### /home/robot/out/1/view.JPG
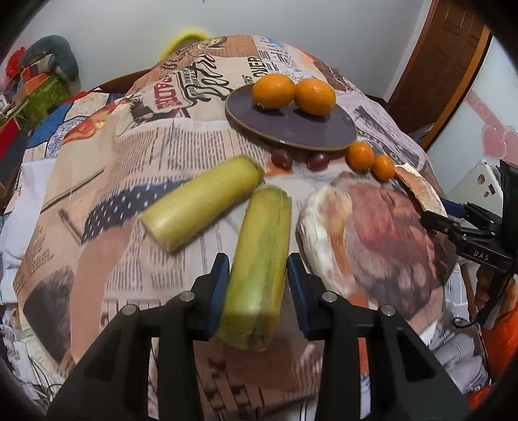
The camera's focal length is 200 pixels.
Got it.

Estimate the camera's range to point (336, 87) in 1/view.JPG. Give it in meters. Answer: 0.412
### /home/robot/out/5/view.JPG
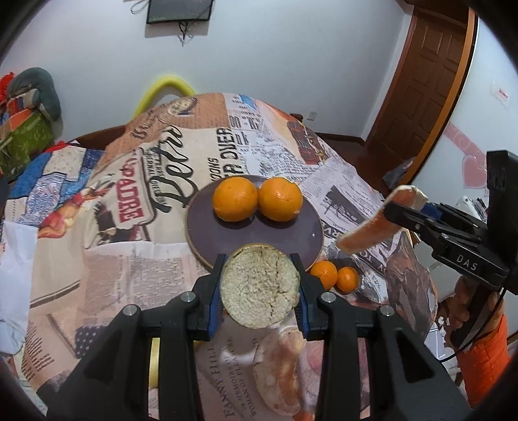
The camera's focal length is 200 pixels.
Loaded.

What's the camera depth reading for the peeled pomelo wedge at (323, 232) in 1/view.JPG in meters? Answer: 0.142
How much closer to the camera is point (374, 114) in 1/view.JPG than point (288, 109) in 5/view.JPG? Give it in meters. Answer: 1.224
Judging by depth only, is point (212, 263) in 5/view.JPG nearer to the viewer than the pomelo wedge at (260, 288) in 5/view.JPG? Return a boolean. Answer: false
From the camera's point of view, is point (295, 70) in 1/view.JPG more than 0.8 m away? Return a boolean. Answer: false
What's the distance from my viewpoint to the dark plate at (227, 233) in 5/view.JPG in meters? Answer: 0.267
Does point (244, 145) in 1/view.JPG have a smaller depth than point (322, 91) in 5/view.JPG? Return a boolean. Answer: true
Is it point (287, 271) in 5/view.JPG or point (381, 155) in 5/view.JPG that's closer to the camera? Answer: point (287, 271) in 5/view.JPG
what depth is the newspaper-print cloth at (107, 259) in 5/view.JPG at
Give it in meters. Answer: 0.188
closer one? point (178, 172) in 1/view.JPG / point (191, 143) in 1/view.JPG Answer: point (178, 172) in 1/view.JPG
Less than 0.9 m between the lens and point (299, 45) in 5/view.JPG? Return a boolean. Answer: false
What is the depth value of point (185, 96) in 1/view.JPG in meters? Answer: 0.282
